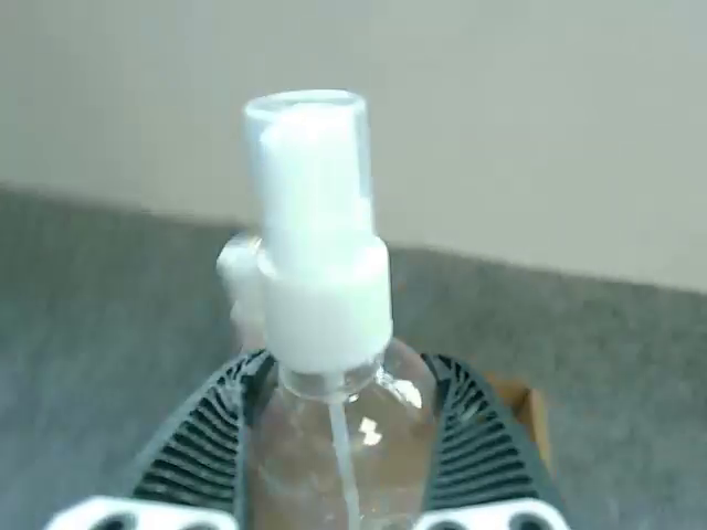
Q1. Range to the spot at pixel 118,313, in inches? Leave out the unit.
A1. 14.3

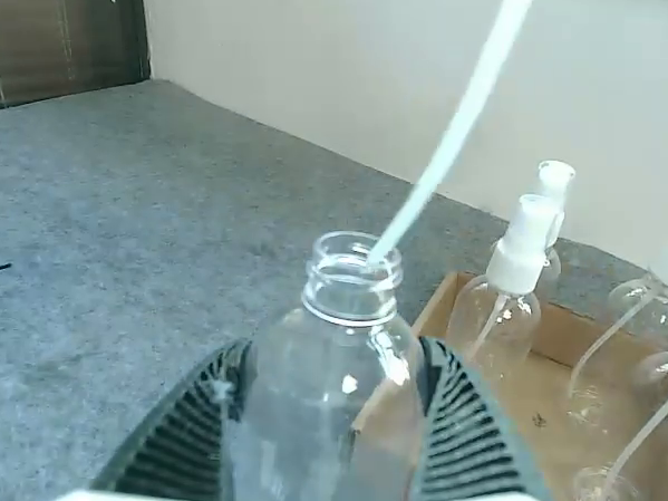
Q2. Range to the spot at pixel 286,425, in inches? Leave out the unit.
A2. 3.9

